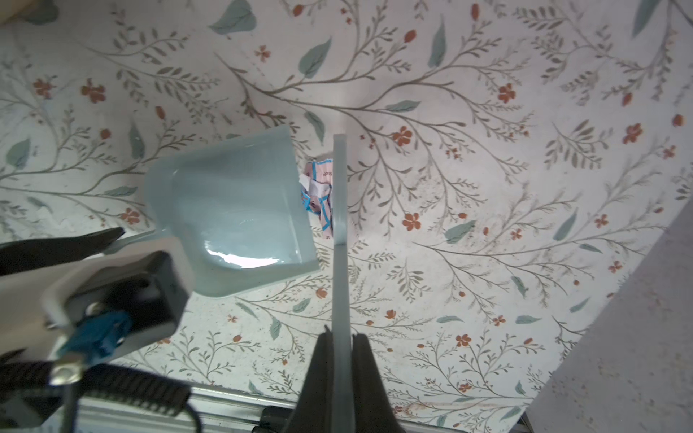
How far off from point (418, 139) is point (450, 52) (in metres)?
0.064

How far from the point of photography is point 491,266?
0.256 meters

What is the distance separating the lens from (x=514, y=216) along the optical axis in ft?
0.782

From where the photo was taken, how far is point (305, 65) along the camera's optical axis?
18.7 centimetres

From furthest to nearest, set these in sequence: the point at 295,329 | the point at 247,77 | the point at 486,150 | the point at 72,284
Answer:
the point at 295,329 > the point at 486,150 > the point at 247,77 > the point at 72,284

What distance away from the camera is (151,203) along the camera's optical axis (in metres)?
0.212

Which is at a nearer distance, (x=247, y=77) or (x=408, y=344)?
(x=247, y=77)

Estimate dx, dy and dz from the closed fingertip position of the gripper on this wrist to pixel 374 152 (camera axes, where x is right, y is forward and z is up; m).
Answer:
(0.027, 0.117, 0.099)

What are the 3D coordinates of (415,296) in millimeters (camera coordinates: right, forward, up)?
(78, 263, -86)

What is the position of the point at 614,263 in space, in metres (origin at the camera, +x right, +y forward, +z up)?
(0.293, 0.263, -0.053)

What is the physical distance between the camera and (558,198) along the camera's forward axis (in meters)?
0.235

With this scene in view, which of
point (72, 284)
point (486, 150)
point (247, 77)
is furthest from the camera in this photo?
point (486, 150)

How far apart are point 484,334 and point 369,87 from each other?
28.6 centimetres

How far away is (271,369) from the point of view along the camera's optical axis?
0.944 feet

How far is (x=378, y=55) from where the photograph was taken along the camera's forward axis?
188 millimetres

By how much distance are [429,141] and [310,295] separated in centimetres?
18.3

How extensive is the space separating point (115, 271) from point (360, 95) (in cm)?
18.3

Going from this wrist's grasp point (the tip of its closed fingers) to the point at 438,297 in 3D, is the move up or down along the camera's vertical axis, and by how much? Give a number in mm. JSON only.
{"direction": "down", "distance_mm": 37}

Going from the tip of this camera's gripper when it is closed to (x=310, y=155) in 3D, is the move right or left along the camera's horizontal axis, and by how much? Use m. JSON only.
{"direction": "left", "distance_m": 0.028}

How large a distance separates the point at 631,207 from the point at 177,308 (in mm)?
389

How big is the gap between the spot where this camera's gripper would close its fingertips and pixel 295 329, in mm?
198

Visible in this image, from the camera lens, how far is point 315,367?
0.243ft

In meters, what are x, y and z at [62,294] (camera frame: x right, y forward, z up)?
(-0.108, 0.093, -0.030)

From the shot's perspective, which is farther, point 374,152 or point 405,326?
point 405,326

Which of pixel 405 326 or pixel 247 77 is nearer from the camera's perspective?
pixel 247 77

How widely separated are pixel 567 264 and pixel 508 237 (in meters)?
0.080

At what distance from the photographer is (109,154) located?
20.1 centimetres
